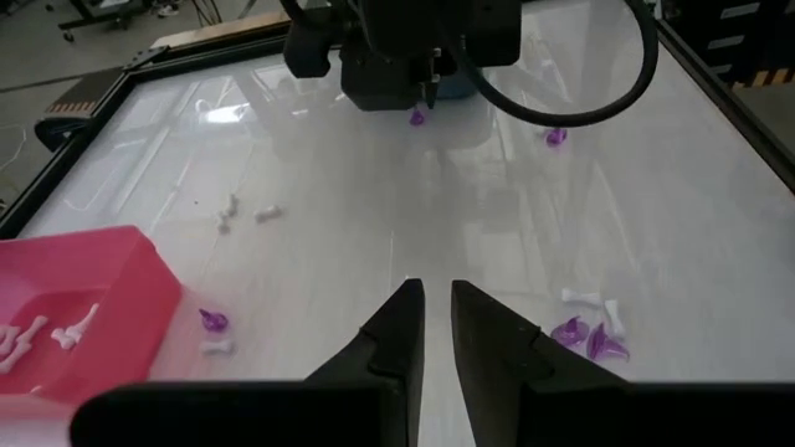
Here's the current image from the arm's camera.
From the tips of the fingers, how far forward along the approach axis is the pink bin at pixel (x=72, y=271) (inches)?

8.3 in in the pointing direction.

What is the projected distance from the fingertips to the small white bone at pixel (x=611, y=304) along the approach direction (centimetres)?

Approx. 12.9 cm.

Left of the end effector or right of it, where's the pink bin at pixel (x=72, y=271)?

I'd say left.

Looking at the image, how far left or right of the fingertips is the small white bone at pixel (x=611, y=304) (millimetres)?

I'd say 125 mm right.

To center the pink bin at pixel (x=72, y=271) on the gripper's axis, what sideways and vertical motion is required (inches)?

Move 11.6 in left and 3.8 in down.

